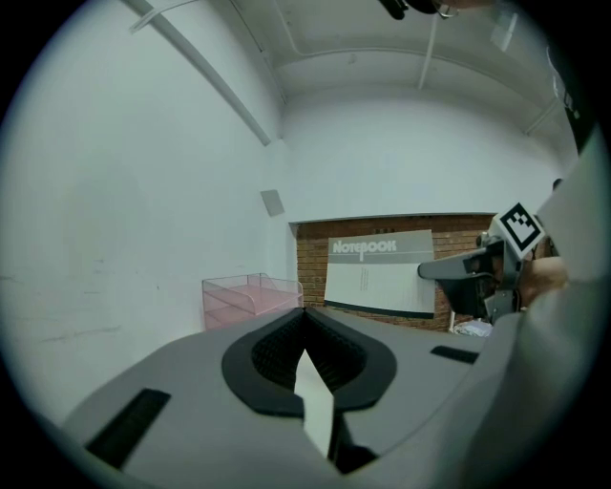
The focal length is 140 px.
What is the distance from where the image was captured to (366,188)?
3.348 ft

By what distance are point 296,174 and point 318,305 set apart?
1.159m

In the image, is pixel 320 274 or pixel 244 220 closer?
pixel 244 220

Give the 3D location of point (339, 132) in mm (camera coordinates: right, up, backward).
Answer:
(330, 995, -1103)

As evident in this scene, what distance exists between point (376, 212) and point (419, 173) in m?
0.524

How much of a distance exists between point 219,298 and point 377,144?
1.483 m

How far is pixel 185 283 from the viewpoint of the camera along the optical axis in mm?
475

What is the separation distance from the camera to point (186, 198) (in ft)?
1.626

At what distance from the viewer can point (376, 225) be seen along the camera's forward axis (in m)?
1.117

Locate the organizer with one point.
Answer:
(250, 295)

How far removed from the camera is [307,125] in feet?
3.906

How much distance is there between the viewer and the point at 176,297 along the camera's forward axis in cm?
42.6

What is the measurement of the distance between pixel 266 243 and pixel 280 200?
352mm

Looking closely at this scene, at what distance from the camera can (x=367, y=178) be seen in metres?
1.022

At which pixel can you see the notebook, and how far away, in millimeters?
[382,273], 222 millimeters

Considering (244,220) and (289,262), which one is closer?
(244,220)

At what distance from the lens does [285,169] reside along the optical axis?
3.748 feet

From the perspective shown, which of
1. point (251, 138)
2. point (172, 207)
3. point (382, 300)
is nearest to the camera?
point (382, 300)

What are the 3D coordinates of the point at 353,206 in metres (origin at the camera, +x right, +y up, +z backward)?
(0.383, 0.263, -1.037)
